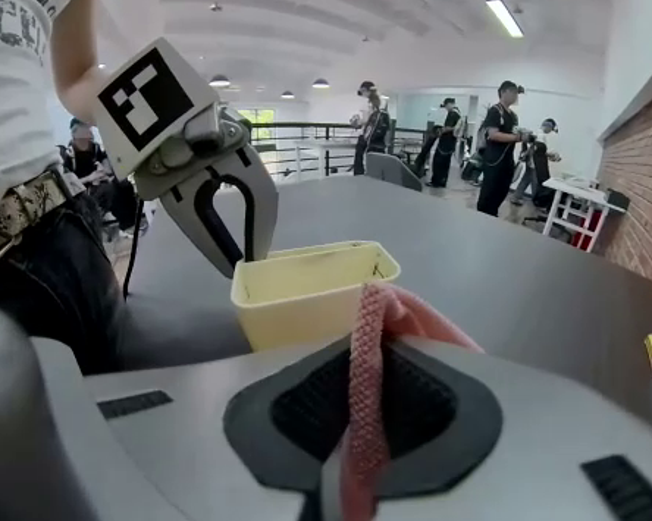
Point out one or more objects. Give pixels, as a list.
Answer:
- pink cloth (406, 311)

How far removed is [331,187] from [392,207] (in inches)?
11.22

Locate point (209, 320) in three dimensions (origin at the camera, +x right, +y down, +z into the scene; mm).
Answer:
(-144, 76, 267)

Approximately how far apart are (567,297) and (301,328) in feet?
1.300

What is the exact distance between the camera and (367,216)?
530 mm

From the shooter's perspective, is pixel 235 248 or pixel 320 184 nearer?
pixel 235 248

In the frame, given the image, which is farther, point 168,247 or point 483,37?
point 483,37

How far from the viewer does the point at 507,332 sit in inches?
8.28

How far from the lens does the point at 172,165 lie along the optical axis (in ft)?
0.483

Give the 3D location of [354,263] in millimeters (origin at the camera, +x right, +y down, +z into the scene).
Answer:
(27, 3, 211)

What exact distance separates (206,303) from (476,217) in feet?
2.075

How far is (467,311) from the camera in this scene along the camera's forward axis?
0.250m

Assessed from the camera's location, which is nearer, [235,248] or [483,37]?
[235,248]

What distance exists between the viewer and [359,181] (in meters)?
0.854

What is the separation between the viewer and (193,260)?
37.9cm

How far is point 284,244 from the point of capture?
1.387ft

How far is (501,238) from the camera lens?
1.317ft

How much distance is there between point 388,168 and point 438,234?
3.122 feet
